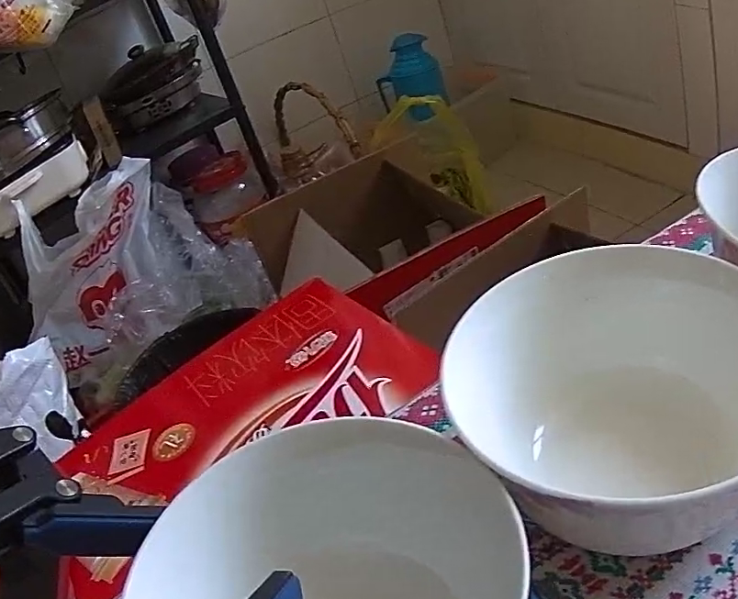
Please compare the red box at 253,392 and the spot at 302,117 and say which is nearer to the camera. The red box at 253,392.
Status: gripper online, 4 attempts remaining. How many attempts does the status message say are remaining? The status message says 4 attempts are remaining.
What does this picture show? It shows white bowls on a patterned cloth in a cluttered room, with boxes, plastic bags and cookware behind them.
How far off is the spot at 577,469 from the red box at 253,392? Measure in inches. 14.1 inches.
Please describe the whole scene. White bowls sit on a patterned cloth in the foreground, with dark gripper parts reaching in at the lower left. Behind them are a red box with printed writing, open cardboard boxes and plastic bags. Further back, there is a dark rack holding pots, a blue jug and a tiled wall and floor.
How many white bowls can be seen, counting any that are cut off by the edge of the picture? There are three white bowls.
